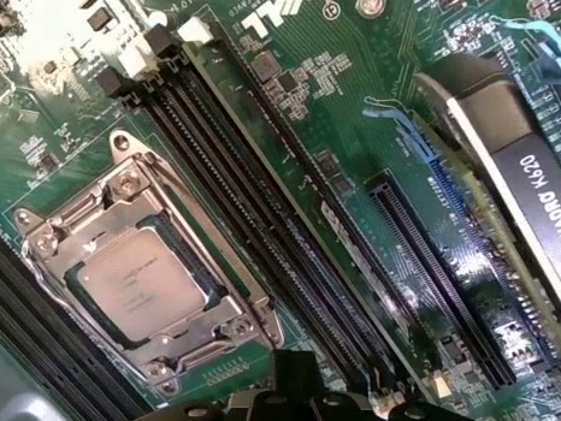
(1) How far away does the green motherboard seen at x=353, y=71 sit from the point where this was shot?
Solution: Approximately 0.149 m
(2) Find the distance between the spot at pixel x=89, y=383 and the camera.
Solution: Approximately 0.208 m
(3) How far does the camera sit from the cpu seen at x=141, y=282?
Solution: Approximately 0.178 m
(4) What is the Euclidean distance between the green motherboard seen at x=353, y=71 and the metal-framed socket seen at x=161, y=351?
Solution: Approximately 0.131 m
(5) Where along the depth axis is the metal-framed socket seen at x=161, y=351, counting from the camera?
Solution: Approximately 0.192 m
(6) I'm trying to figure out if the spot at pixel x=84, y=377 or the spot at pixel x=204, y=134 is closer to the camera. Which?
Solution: The spot at pixel x=204, y=134
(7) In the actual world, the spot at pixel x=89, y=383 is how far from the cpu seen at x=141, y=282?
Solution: Approximately 0.068 m
